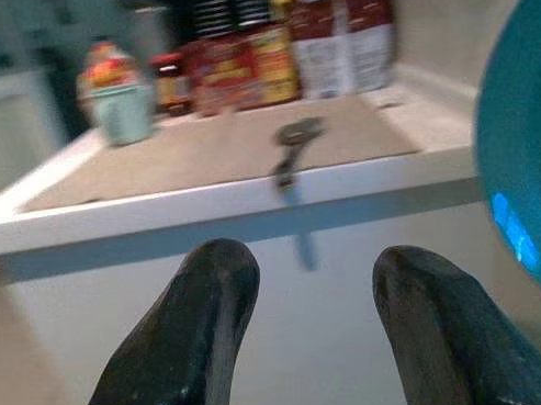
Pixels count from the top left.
Distance from camera: which is greater, the spot at pixel x=518, y=126 or the spot at pixel x=202, y=350? -> the spot at pixel x=518, y=126
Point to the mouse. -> This image doesn't seem to have a mouse in it.
Could you tell me how far apart the spot at pixel x=244, y=42 and the spot at pixel x=415, y=218 really are? -> Straight line: 0.420 metres.
